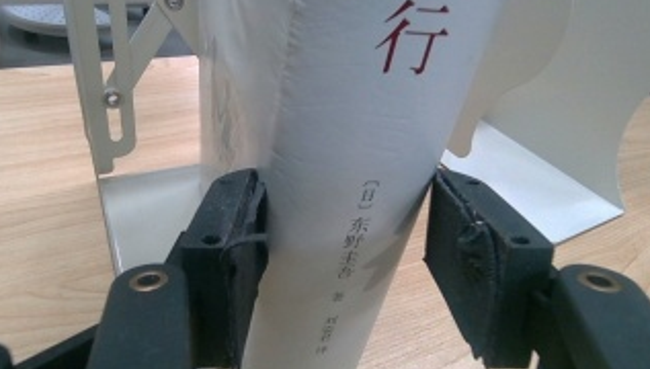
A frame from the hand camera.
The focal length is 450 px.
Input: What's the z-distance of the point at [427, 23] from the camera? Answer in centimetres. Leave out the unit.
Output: 6.9
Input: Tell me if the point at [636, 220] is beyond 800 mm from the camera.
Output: no
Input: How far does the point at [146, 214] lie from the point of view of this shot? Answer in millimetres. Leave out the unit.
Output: 233
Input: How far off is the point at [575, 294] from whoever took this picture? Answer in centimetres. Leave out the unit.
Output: 6.5
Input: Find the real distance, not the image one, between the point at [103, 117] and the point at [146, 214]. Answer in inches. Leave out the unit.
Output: 2.2
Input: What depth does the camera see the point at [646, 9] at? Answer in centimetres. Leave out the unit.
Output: 27.2
